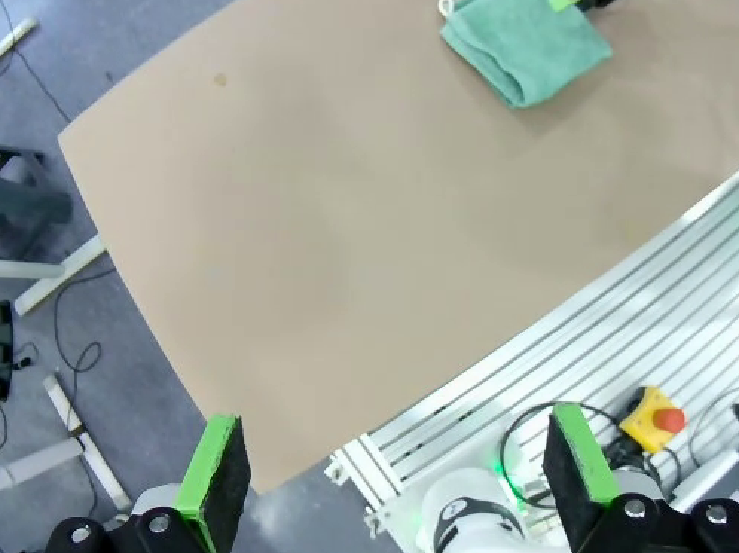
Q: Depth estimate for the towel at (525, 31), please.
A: I'd say 645 millimeters.
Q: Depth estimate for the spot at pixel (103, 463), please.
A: I'd say 1552 millimeters.
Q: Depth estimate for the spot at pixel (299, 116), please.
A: I'd say 679 millimeters.
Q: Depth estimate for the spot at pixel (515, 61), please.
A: I'd say 644 millimeters.
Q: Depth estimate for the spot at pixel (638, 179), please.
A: I'd say 647 millimeters.
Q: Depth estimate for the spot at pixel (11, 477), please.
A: I'd say 1152 millimeters.
